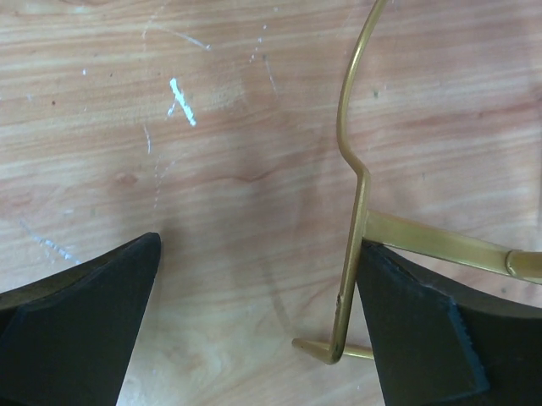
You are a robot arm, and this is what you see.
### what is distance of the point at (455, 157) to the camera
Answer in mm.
It's 194 mm away.

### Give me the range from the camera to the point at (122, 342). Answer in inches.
Maybe 4.5 in.

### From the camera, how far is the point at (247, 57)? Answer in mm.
I'd estimate 176 mm.

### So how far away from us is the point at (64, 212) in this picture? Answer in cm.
14.8 cm from the camera.

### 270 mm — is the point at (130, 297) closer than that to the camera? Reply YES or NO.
YES

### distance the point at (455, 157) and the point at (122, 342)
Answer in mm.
Just about 196 mm.

